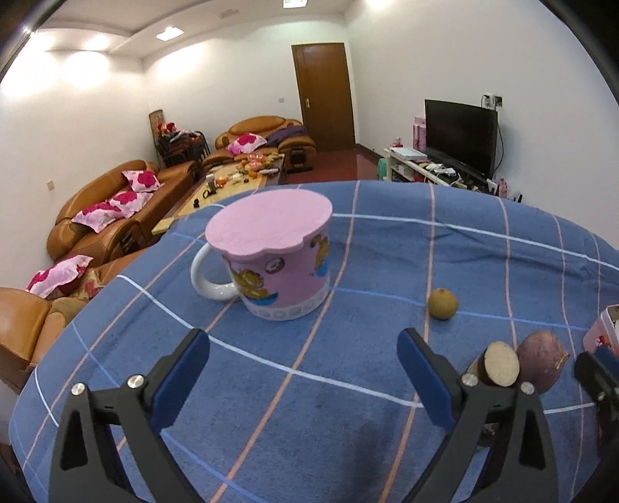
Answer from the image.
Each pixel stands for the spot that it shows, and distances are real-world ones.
Operator: How much distance lies between the point at [383, 376] and the point at [359, 447], point to point?
Robot: 53 millimeters
Operator: What's the camera depth reading for the lidded pink mug?
Robot: 151 millimeters
